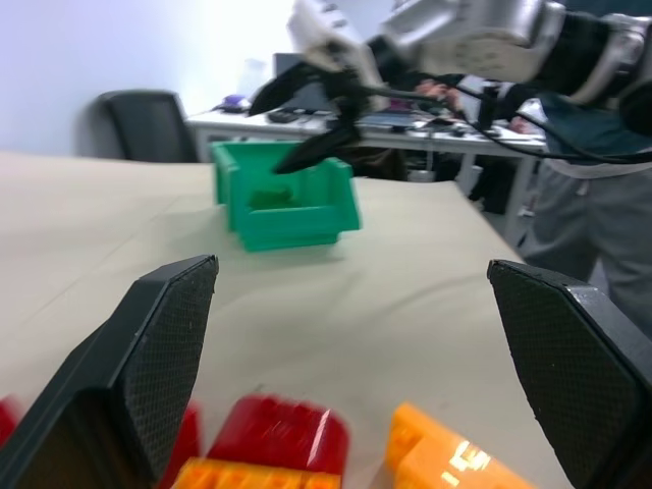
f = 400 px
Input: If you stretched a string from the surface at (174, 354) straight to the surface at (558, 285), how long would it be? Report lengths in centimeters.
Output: Roughly 7.3 cm in a straight line.
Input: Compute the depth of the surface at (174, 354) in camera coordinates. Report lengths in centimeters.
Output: Maybe 7.2 cm.
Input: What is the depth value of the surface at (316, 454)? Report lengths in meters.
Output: Its depth is about 0.156 m.
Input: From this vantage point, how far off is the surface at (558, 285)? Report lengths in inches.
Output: It's roughly 3.0 in from the lens.
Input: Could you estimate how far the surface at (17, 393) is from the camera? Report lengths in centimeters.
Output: 20.3 cm.
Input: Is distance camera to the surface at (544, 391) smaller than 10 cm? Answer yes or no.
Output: yes
